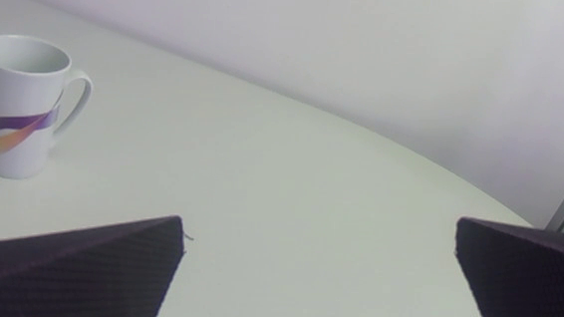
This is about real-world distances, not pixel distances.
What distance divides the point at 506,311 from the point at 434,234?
479mm

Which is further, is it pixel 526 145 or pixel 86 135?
pixel 526 145

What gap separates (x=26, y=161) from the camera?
1.111 feet

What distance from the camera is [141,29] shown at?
768 mm

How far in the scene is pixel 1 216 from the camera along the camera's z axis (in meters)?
0.300

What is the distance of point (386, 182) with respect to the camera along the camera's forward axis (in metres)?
0.621

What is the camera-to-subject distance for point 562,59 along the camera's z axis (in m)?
0.745

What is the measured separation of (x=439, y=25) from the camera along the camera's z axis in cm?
73.7

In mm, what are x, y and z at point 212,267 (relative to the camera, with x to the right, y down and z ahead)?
(-56, 88, 357)

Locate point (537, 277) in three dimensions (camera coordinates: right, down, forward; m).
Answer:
(0.046, 0.023, 0.073)

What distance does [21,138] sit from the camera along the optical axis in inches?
12.57

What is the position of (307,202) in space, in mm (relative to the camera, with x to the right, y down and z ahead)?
(27, 49, 501)

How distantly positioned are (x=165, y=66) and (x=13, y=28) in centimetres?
26.2

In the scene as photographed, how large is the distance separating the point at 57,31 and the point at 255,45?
0.342m

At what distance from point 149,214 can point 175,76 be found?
0.348 m

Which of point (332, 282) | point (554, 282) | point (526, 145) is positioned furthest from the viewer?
point (526, 145)

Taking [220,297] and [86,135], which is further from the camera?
[86,135]

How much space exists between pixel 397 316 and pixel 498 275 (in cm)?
31.7

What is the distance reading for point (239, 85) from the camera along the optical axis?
75.2cm

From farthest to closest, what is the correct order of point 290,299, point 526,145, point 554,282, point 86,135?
point 526,145, point 86,135, point 290,299, point 554,282

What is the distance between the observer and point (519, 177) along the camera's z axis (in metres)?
0.860

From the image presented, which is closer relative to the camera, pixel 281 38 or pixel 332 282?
pixel 332 282

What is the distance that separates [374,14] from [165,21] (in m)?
0.363
